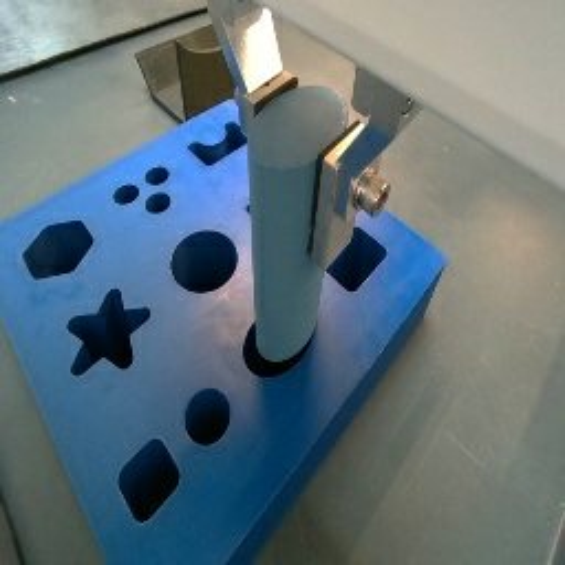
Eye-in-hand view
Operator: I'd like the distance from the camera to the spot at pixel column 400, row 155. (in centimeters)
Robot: 38.9 centimeters
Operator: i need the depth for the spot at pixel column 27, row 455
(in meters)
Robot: 0.206 meters
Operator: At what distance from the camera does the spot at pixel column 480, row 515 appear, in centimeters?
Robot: 20.0 centimeters
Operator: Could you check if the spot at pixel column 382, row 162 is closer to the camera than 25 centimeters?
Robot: no
